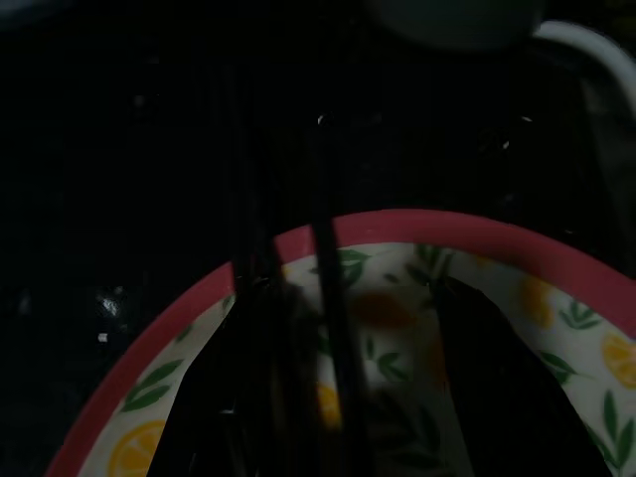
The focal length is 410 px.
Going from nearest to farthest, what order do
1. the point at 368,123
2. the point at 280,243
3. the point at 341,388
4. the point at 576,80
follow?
the point at 341,388 → the point at 280,243 → the point at 368,123 → the point at 576,80

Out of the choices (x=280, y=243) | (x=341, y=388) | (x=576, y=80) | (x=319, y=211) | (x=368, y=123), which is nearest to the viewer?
(x=341, y=388)

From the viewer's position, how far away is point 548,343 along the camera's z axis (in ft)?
0.419

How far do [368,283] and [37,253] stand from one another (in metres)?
0.121

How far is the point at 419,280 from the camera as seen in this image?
136 millimetres

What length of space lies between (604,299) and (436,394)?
0.065 metres

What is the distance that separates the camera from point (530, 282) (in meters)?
0.134

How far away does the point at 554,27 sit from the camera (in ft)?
0.765

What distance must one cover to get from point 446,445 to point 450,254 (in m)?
0.060

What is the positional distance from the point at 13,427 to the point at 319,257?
0.104m

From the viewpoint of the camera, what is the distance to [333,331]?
0.120 meters

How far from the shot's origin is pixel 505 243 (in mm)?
139

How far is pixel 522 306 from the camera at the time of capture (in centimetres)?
13.2

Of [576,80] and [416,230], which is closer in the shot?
[416,230]

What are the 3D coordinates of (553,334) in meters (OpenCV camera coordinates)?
(0.075, 0.032, 0.129)

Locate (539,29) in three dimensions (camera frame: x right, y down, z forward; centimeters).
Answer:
(12.6, -12.2, 23.0)

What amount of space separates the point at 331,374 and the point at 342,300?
0.085 feet

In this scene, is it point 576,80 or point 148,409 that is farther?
point 576,80

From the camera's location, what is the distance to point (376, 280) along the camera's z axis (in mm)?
135

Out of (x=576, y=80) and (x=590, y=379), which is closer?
(x=590, y=379)

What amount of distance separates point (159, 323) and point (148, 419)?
0.090ft

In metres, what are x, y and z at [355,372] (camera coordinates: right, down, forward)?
(0.010, 0.040, 0.119)

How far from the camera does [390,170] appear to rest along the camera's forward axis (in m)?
0.178
